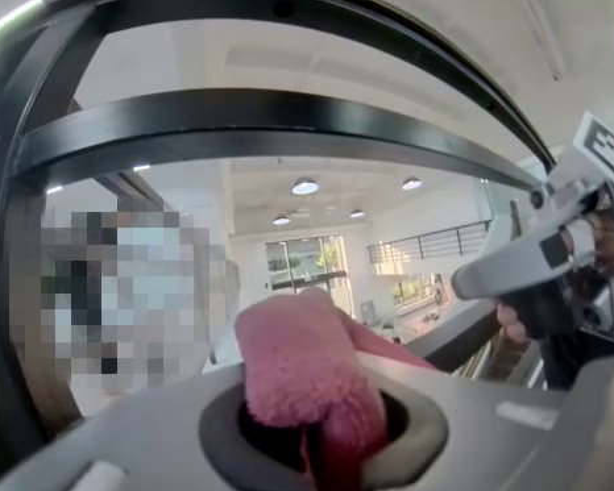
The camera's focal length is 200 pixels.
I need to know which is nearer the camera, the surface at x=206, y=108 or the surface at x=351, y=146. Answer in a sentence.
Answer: Looking at the surface at x=206, y=108 and the surface at x=351, y=146, the camera sits closer to the surface at x=206, y=108.
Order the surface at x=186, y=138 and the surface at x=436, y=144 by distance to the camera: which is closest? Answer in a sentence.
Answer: Of the two, the surface at x=186, y=138 and the surface at x=436, y=144, the one nearest the camera is the surface at x=186, y=138.
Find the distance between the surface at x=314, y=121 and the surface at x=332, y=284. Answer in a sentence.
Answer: The segment joining the surface at x=314, y=121 and the surface at x=332, y=284 has a length of 732.9 cm.
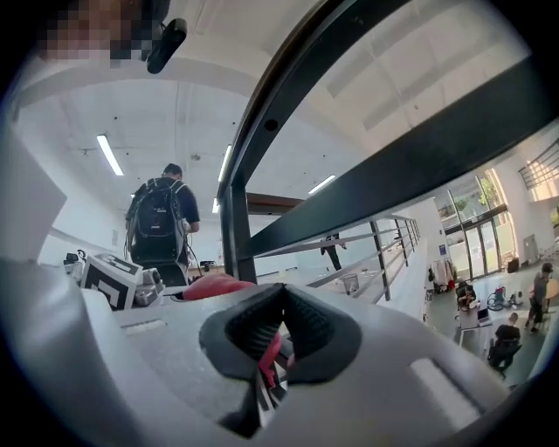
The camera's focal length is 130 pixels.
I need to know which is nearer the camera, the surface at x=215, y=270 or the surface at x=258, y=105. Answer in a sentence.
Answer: Looking at the surface at x=215, y=270 and the surface at x=258, y=105, the camera sits closer to the surface at x=258, y=105.
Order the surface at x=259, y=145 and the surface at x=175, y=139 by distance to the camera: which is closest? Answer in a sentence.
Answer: Of the two, the surface at x=259, y=145 and the surface at x=175, y=139, the one nearest the camera is the surface at x=259, y=145.
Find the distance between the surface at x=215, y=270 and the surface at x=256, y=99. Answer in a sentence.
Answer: The segment joining the surface at x=215, y=270 and the surface at x=256, y=99 has a length of 127.2 cm.
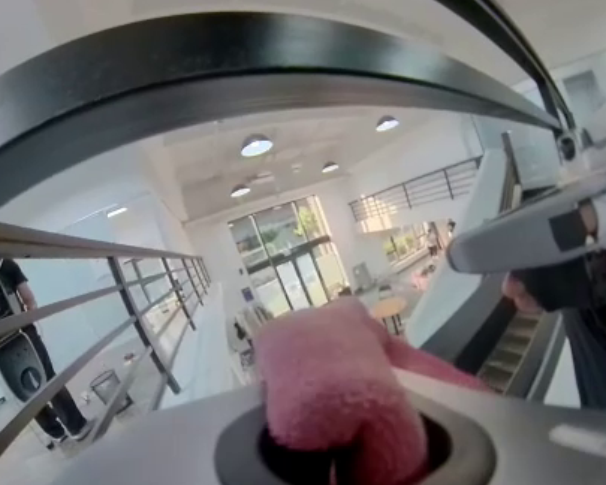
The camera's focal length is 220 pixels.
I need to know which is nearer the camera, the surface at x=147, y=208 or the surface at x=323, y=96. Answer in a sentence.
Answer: Looking at the surface at x=147, y=208 and the surface at x=323, y=96, the camera sits closer to the surface at x=323, y=96.
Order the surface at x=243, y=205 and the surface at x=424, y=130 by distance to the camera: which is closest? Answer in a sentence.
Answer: Of the two, the surface at x=243, y=205 and the surface at x=424, y=130, the one nearest the camera is the surface at x=424, y=130.
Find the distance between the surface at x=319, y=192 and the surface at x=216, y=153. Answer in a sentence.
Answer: The segment joining the surface at x=319, y=192 and the surface at x=216, y=153 has a length of 337.4 cm.
